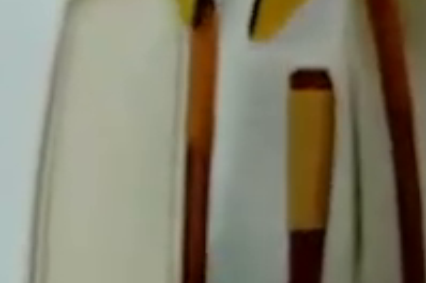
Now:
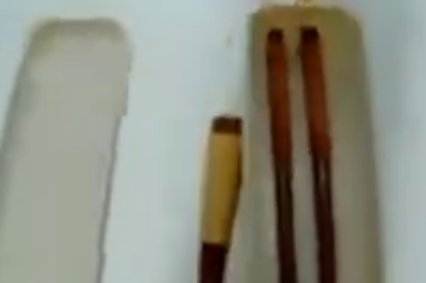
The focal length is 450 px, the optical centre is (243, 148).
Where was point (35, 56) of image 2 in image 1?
[76, 15]
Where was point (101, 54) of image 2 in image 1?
[147, 8]
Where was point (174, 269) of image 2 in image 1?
[257, 259]
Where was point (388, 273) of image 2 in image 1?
out of view
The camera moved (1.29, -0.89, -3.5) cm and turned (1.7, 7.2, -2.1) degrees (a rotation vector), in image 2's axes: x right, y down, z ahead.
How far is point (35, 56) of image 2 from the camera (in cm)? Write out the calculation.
Match in image 1: (76, 15)
Lens distortion: too large to triangulate
Estimated depth ≈ 20.2 cm
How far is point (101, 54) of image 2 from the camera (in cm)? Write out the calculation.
Match in image 1: (147, 8)
Lens distortion: too large to triangulate
Estimated depth ≈ 20.3 cm
